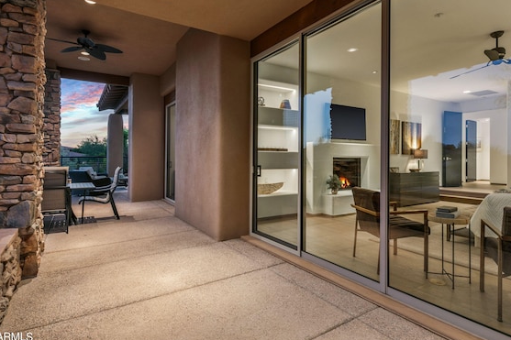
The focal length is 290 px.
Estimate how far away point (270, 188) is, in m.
4.20
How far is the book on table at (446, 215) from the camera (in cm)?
221.3
